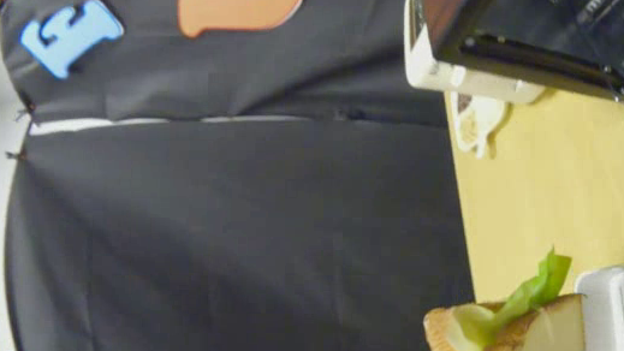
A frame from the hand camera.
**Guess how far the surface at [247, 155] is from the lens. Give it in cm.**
Its depth is about 93.6 cm.

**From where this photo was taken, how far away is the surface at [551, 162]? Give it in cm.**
Around 38.4 cm.

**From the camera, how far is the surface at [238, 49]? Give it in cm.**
Roughly 76.6 cm.

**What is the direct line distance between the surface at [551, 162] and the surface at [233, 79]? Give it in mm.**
Looks like 680 mm.

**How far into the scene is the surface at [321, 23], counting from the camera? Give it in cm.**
Its depth is about 69.4 cm.

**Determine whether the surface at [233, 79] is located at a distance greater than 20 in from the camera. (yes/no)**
yes

